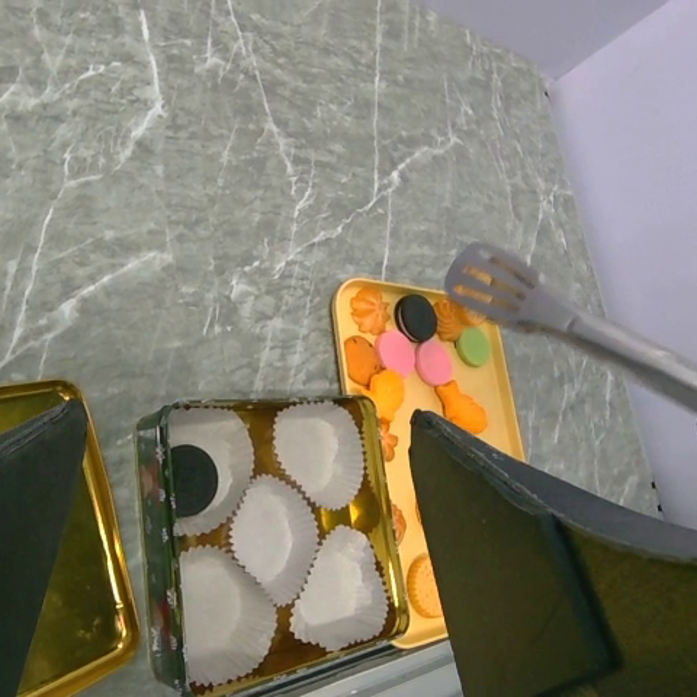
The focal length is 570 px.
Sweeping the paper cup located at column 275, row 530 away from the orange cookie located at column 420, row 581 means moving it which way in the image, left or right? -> left
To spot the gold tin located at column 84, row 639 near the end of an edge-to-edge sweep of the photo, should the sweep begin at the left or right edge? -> right
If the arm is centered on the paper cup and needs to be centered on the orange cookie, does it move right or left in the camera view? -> right
